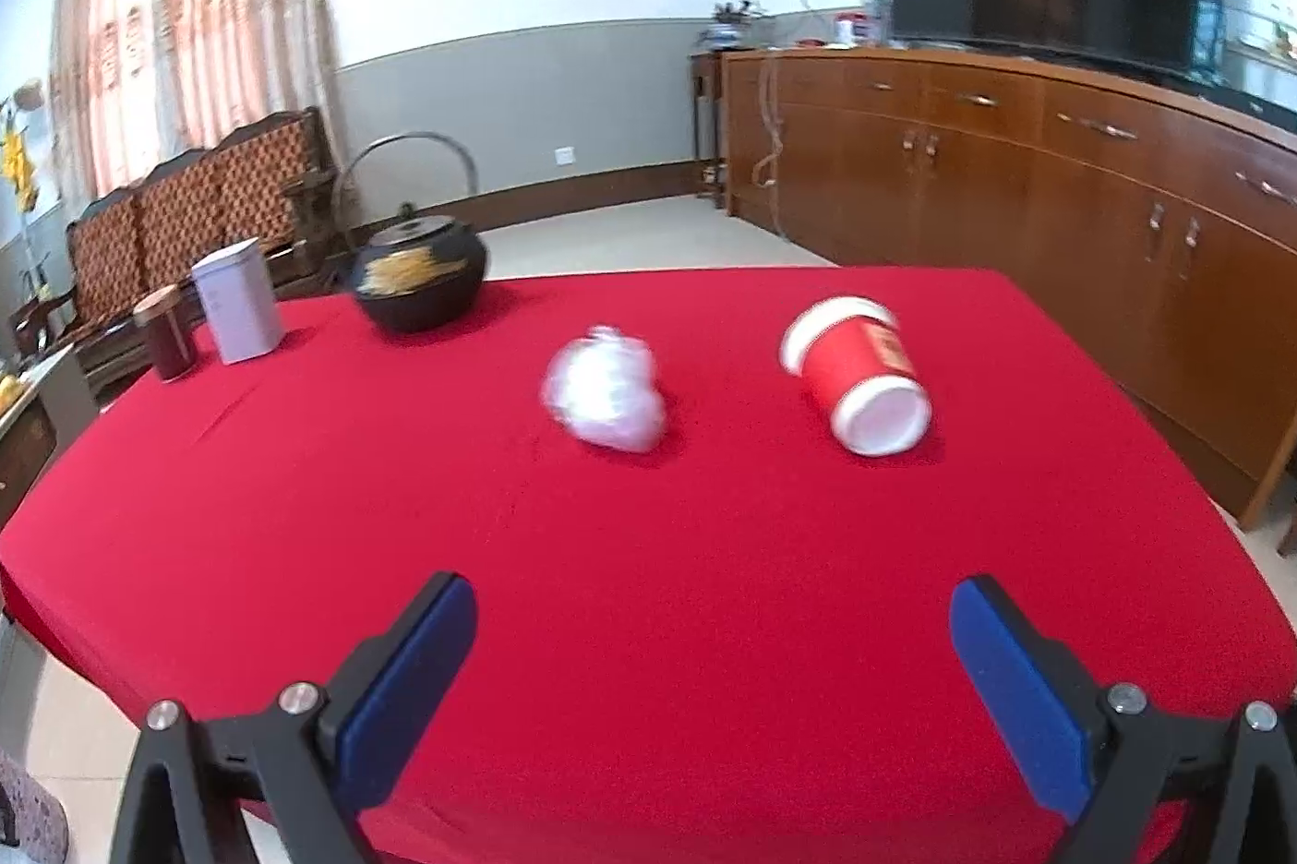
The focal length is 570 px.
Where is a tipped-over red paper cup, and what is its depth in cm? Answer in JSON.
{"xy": [857, 375], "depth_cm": 30.0}
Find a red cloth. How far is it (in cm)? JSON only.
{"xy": [630, 572], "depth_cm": 25.7}
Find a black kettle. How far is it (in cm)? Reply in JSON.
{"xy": [420, 280], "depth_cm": 45.8}
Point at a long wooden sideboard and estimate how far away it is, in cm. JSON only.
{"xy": [1093, 210], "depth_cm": 95.0}
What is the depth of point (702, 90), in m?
2.412
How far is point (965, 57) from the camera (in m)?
1.093
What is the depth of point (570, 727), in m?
0.191
